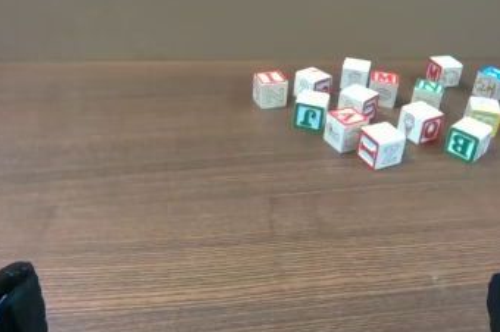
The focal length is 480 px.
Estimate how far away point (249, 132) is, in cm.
47.5
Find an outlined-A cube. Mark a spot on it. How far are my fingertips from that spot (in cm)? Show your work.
Where the fingertips would meet: at (269, 287), depth ≈ 9.5 cm
Outlined-A cube: at (380, 138), depth ≈ 42.2 cm
Forward = object depth − fingertip depth = 42.2 − 9.5 = 32.7 cm
Right of the fingertips ≈ 9.4 cm
Down from the fingertips ≈ -1.6 cm
Total distance = √(forward² + right² + down²) = √(32.7² + 9.4² + (-1.6)²) = 34.1 cm
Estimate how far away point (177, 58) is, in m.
0.622
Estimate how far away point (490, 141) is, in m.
0.488
